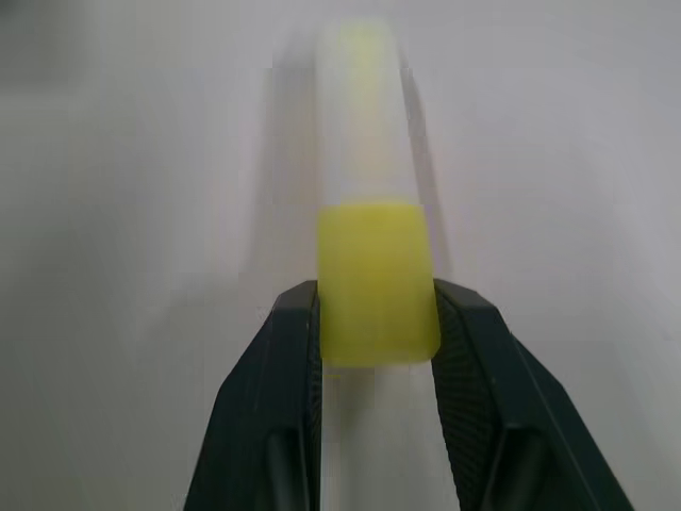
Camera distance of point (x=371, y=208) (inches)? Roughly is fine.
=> 4 in.
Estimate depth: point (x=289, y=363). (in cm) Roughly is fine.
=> 7 cm.
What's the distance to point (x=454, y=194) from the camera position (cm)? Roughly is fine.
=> 13 cm.
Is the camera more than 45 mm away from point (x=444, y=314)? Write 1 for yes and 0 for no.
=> 1
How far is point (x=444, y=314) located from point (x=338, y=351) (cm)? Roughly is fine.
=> 2 cm.
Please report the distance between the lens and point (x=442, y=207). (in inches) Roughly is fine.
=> 5 in.
